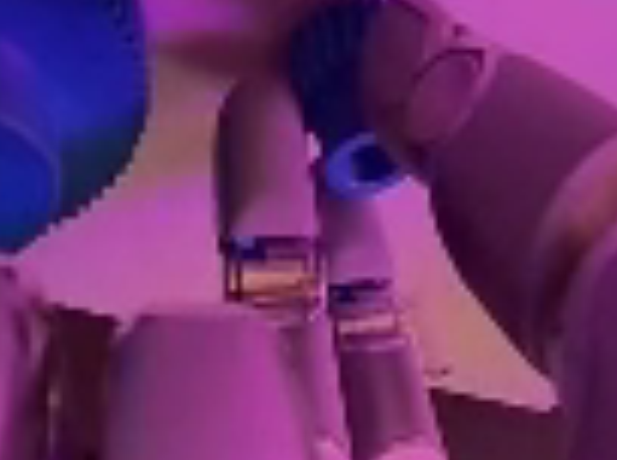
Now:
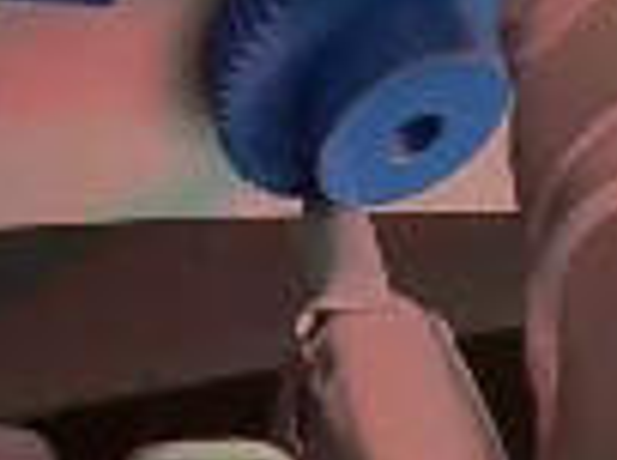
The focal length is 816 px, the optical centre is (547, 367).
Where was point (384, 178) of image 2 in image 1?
out of view
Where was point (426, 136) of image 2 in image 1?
out of view
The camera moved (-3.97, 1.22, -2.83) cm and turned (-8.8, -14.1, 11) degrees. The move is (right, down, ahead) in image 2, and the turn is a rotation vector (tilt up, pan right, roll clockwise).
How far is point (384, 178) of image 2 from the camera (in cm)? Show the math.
Same point in image 1: out of view, so can't triangulate
Depth by eye ≈ 13.5 cm
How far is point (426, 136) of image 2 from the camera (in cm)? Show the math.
Same point in image 1: out of view, so can't triangulate
Depth by eye ≈ 13.5 cm
